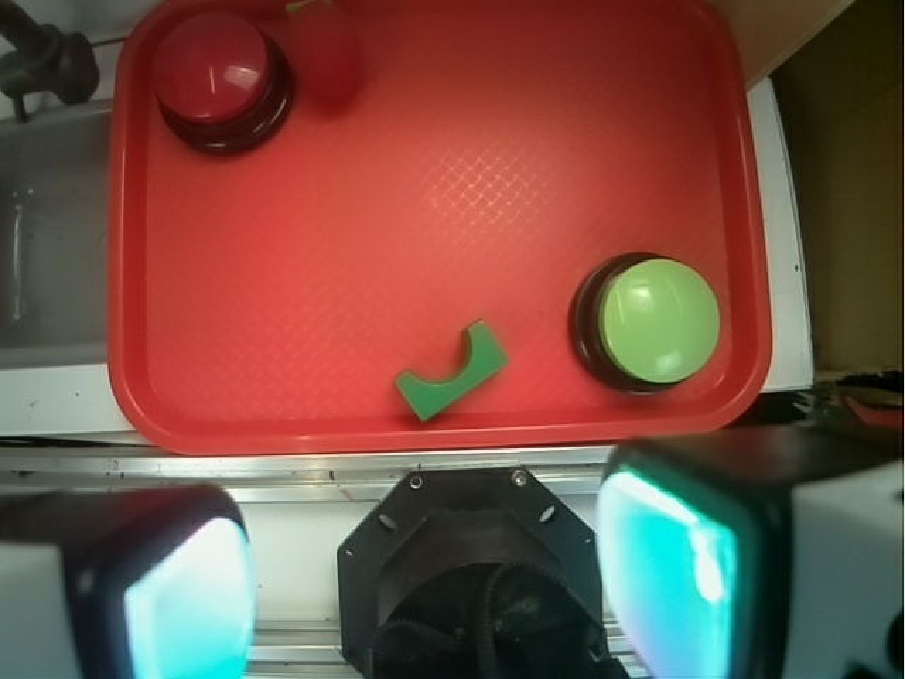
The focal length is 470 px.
Measure the width of the red button seen at 217,78 from the image. I need it in centimeters. Round it. Answer: 9
dist the red button seen at 217,78 to the green button seen at 656,320, in centimeters? Round it. Answer: 29
Need depth of the green button seen at 656,320 from the camera. I need it in centimeters. Round it. Answer: 26
Compute the depth of the red tray seen at 423,171 in camera coordinates. I need it in centimeters. Round it. Answer: 30
